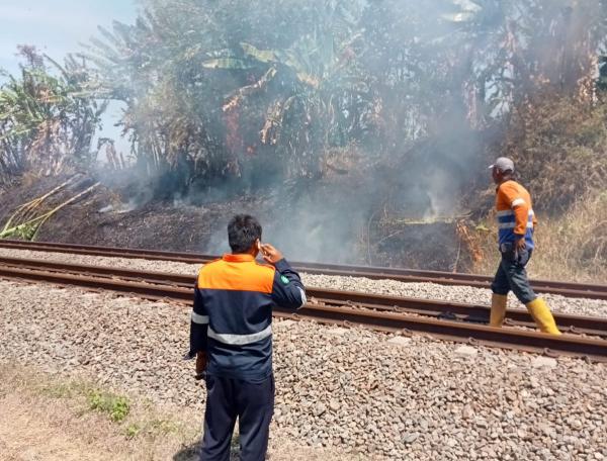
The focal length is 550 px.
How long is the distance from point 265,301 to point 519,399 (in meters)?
2.32

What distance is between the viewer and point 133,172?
24938 millimetres

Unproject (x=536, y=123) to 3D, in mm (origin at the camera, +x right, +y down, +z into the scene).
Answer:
(5740, -2627, 13523)

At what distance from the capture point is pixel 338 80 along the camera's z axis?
56.2 feet

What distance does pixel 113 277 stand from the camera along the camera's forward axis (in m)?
11.0

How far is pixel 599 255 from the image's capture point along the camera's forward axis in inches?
420

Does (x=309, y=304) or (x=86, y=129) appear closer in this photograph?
(x=309, y=304)

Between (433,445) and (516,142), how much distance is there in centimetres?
1148

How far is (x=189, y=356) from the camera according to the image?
3.54 metres

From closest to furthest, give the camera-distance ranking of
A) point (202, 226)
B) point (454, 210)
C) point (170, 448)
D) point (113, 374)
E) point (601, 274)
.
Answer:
point (170, 448)
point (113, 374)
point (601, 274)
point (454, 210)
point (202, 226)

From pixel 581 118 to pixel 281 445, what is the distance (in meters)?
11.5

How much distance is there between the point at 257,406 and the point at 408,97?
14848 millimetres

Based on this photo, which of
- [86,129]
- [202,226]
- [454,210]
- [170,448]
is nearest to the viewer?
[170,448]

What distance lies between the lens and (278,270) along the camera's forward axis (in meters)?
3.40

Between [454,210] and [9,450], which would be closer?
[9,450]

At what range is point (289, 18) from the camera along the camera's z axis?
17703 mm

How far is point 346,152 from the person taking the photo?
1769 centimetres

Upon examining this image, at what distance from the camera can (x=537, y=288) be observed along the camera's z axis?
854 cm

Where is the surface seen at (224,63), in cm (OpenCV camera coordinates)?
(-249, -526, 1725)

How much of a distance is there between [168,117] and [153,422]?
1635 centimetres

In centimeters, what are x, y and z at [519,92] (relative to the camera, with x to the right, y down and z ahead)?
(570, -365, 1451)

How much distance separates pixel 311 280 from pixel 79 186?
61.7 ft

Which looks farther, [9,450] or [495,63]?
[495,63]
